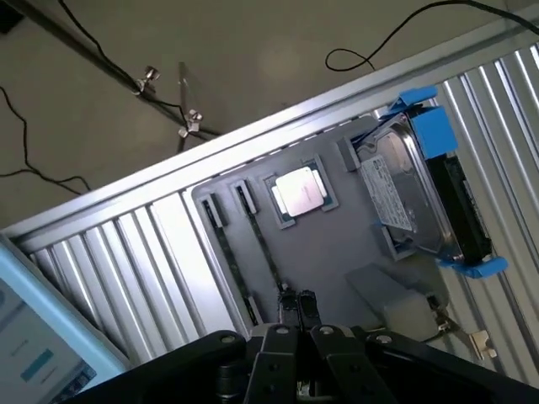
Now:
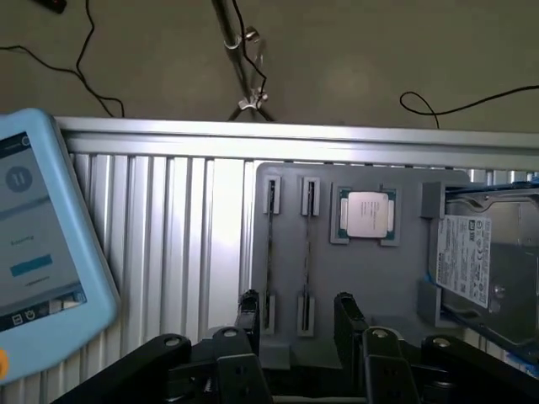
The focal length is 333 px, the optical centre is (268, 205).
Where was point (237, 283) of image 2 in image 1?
[220, 299]
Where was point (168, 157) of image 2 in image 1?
[113, 220]
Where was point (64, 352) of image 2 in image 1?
out of view
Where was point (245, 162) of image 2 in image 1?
[180, 193]
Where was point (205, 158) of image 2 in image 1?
[145, 206]
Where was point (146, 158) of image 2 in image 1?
[96, 229]
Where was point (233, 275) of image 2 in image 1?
[213, 294]
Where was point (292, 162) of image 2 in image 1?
[219, 175]
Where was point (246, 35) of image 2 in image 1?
[147, 76]
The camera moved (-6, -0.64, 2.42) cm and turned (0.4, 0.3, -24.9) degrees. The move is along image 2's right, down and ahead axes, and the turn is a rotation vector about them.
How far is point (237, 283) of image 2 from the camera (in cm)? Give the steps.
Match in image 1: (220, 299)
Lens distortion: small
Without the rotation = (220, 299) rotated by (-0.4, -0.3, 24.9) degrees = (182, 272)
Shift in x = 182 - 237 = -55 px
Pixels from centre = 182 - 268 = -86 px
Depth = (focal length × move right - pixels from centre × move ahead) / shift = (333 × (-6) - (-86) × 2.42) / (-55) = (-1998 - (-208.12)) / (-55) = -1789.88 / (-55) = 32.5 cm
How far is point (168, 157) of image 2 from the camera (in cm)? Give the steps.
Match in image 1: (113, 220)
Lens distortion: small
Without the rotation = (113, 220) rotated by (-0.4, -0.3, 24.9) degrees = (119, 155)
Shift in x = 119 - 168 = -49 px
Pixels from centre = 119 - 268 = -149 px
Depth = (focal length × move right - pixels from centre × move ahead) / shift = (333 × (-6) - (-149) × 2.42) / (-49) = (-1998 - (-360.58)) / (-49) = -1637.42 / (-49) = 33.4 cm
